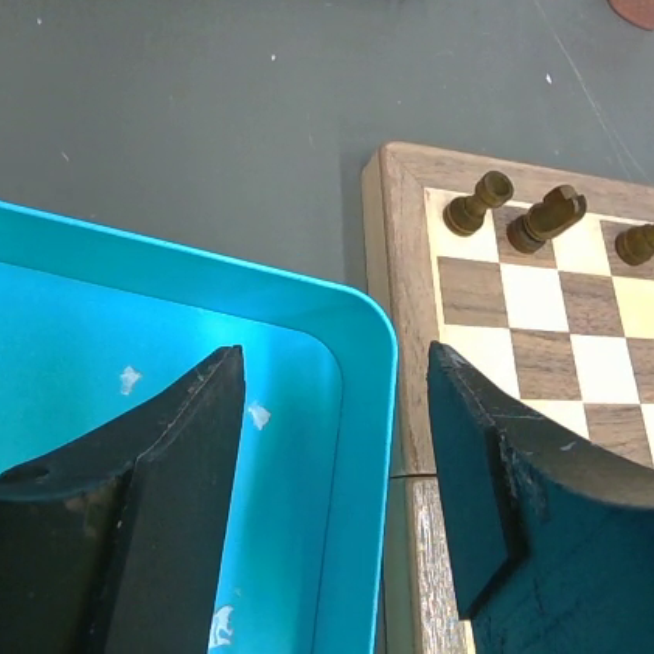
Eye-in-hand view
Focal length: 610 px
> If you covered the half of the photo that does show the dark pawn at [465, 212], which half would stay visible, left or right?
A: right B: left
B
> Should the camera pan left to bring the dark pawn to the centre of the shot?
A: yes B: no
B
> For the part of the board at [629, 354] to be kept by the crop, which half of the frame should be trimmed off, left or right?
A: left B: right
A
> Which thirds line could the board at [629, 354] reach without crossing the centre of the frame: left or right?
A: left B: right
B
